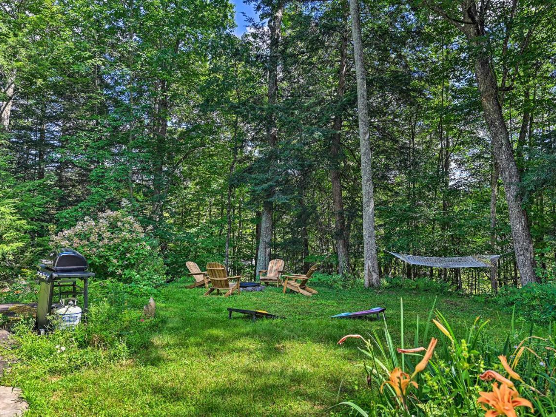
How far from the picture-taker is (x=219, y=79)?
11.2 meters

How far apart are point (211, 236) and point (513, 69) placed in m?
12.6

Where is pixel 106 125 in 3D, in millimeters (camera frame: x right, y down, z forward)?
(-6571, -3201, 10871)

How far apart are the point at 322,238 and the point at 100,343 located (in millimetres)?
10295

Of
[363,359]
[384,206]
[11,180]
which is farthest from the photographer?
[384,206]

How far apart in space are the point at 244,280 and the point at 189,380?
14.6m

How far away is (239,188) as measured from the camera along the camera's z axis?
1479 cm

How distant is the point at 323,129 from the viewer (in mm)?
8978

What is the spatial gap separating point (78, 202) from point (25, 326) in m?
11.1

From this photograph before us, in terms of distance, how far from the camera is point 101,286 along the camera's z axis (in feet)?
16.9

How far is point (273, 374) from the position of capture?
2.57 meters

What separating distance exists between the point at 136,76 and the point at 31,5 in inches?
190

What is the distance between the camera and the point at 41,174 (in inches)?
503

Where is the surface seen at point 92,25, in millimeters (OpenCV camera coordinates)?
(-6995, -6905, 10671)

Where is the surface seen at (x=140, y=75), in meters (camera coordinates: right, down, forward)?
(-5.52, -5.36, 11.30)

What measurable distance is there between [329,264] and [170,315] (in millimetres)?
11743

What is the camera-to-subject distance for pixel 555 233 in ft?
22.0

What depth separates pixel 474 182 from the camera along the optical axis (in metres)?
10.9

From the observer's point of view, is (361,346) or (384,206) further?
(384,206)

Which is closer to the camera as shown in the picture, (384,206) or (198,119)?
(384,206)

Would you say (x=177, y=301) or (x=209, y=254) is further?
(x=209, y=254)

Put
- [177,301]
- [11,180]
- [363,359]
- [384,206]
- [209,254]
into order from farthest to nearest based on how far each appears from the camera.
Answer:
[209,254] → [384,206] → [11,180] → [177,301] → [363,359]

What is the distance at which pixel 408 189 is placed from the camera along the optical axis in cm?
1076
